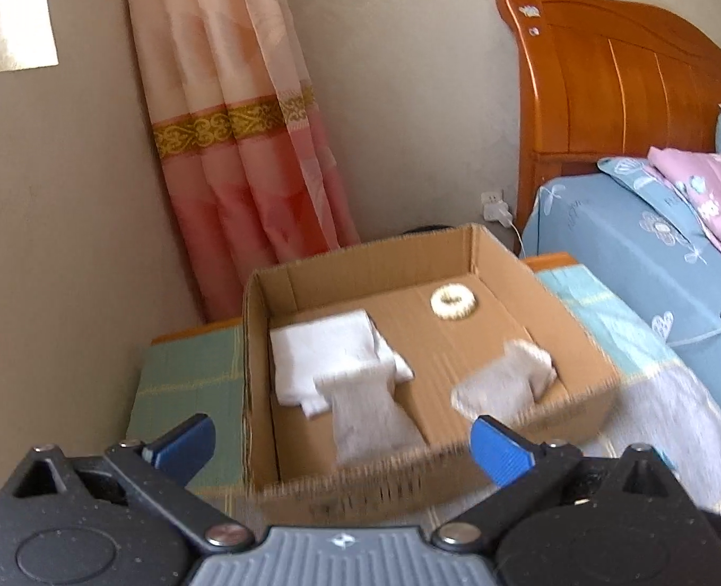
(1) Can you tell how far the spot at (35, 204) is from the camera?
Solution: Roughly 25.8 centimeters
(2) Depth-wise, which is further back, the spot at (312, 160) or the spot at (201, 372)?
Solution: The spot at (312, 160)
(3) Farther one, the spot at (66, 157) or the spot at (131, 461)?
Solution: The spot at (66, 157)
